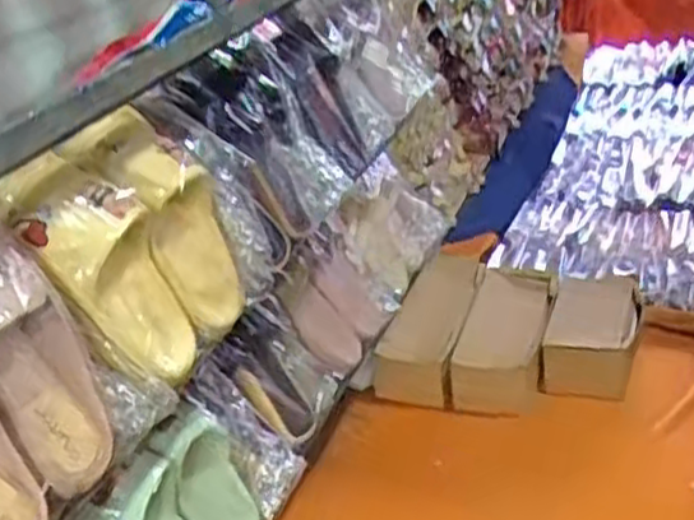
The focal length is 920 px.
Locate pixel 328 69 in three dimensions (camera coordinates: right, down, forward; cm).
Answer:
(-2.3, -23.6, 113.8)

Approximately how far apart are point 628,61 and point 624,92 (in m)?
0.148

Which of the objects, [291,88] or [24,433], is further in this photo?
[291,88]

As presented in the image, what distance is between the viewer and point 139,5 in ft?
4.002

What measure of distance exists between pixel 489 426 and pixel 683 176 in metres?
0.857

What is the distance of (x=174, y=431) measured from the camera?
85.7cm

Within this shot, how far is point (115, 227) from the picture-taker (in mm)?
688

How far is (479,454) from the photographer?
1320 millimetres

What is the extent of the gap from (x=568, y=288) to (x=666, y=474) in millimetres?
312

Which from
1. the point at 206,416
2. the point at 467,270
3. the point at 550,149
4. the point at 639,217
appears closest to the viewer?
the point at 206,416

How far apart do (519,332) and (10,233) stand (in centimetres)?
87.8

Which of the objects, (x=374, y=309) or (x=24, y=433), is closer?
(x=24, y=433)

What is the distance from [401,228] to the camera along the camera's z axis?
142.0 centimetres

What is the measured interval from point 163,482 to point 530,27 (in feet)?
5.816

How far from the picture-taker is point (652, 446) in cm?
134.3

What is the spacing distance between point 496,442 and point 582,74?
1425 mm

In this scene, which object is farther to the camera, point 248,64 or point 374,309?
point 374,309

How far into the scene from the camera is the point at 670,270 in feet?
4.881

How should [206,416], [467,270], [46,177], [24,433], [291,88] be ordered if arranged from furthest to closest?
[467,270] > [291,88] > [206,416] > [46,177] > [24,433]

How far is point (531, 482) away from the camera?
53.00 inches

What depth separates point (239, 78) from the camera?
963 mm

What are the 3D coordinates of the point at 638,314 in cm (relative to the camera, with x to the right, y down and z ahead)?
(42.6, 7.9, 133.6)

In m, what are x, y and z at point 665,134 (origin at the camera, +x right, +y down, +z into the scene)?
(0.719, -0.284, 2.068)
